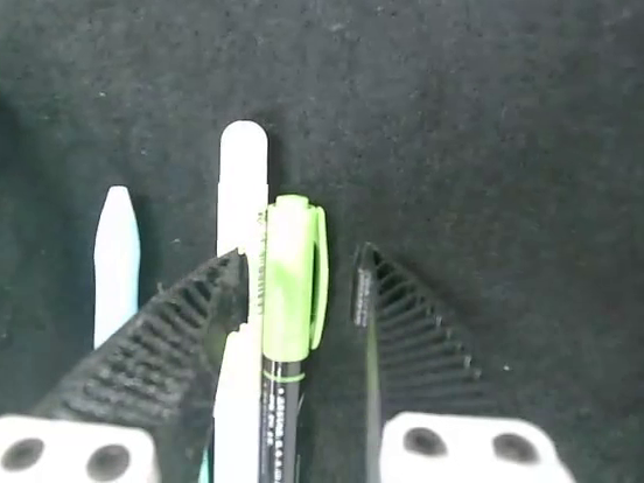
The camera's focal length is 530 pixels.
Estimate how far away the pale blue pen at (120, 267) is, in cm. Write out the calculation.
Real size ≈ 1.1 cm
Edge pixels: (95, 267), (139, 267)
Size in pixels = 139 − 95 = 44 px
Distance = focal length × real size / size in pixels = 530 × 1.1 / 44 = 13.2 cm
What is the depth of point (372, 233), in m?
0.138
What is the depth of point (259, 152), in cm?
13.4
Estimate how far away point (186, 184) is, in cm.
14.1
